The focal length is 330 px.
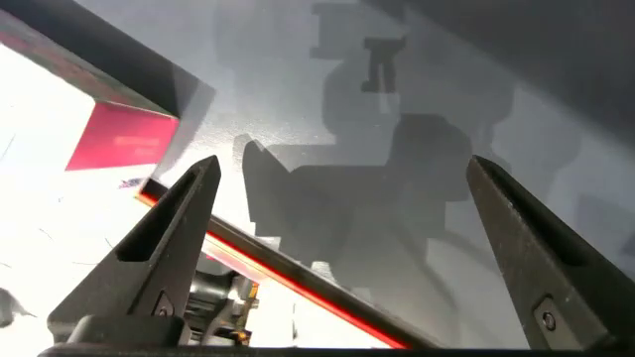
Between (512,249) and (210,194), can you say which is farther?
(210,194)

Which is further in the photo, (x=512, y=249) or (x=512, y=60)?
(x=512, y=60)

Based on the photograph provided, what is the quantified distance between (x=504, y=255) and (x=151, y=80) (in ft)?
0.544

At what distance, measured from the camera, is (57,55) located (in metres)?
0.129

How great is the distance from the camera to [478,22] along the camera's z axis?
160 mm

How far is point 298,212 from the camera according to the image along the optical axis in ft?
0.560

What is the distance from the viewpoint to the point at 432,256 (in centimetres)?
17.6

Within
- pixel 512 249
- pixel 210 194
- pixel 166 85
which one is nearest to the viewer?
pixel 512 249

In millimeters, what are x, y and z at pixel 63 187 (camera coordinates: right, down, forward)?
(-89, 4, 113)

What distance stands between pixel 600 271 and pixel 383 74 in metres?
0.120

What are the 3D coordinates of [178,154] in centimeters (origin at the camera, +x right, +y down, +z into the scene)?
(-7.0, -1.2, 16.4)

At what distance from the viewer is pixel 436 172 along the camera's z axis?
170mm

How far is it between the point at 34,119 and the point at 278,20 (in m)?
0.106

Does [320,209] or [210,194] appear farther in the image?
[320,209]

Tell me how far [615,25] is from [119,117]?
23.3 cm

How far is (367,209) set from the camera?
0.172 m

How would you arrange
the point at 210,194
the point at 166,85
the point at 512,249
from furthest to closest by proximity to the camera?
the point at 166,85
the point at 210,194
the point at 512,249

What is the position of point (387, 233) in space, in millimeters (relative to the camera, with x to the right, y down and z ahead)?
(38, 30, 174)

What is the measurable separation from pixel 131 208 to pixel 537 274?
0.560 ft

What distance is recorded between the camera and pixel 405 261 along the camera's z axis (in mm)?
176

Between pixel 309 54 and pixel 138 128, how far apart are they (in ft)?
0.278

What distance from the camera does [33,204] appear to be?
0.109m

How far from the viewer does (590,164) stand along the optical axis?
0.172 m
